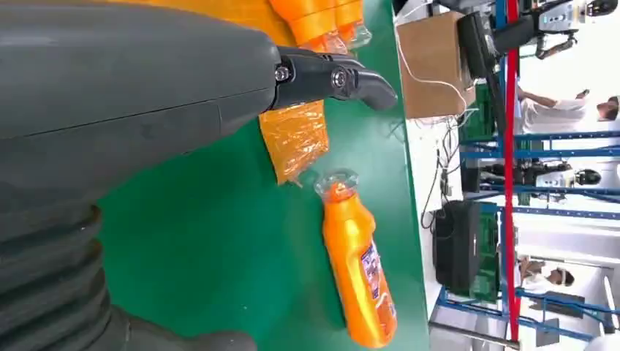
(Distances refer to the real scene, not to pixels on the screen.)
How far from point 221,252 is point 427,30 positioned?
24.60 inches

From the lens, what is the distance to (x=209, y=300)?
1.039 ft

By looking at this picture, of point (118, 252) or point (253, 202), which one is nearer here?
point (118, 252)

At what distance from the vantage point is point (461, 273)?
0.949 metres

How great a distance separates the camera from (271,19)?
1.227 feet

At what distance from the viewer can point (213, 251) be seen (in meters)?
0.320

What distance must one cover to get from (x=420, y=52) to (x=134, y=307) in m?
0.686

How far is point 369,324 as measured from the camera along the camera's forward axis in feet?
1.523

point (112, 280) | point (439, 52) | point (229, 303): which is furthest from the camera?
point (439, 52)

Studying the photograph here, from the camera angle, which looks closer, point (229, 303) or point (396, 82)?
point (229, 303)

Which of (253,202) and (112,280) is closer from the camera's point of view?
(112,280)

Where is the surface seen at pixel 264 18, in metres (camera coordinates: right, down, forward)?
(-0.059, -0.187, 0.366)

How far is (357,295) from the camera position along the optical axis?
0.453m

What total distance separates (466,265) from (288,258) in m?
0.745

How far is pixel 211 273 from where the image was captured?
31.8cm

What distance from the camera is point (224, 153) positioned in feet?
1.073

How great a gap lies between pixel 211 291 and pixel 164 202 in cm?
10.7

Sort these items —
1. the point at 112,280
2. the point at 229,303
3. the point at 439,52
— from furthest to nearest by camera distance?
the point at 439,52, the point at 229,303, the point at 112,280

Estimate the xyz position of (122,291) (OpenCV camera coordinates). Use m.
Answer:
(-0.154, 0.091, 0.249)

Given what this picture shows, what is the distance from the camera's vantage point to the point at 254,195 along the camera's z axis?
36.2 centimetres

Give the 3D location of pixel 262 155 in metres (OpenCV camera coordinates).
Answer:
(-0.062, -0.026, 0.370)

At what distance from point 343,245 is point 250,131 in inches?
7.79

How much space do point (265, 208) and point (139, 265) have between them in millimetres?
151
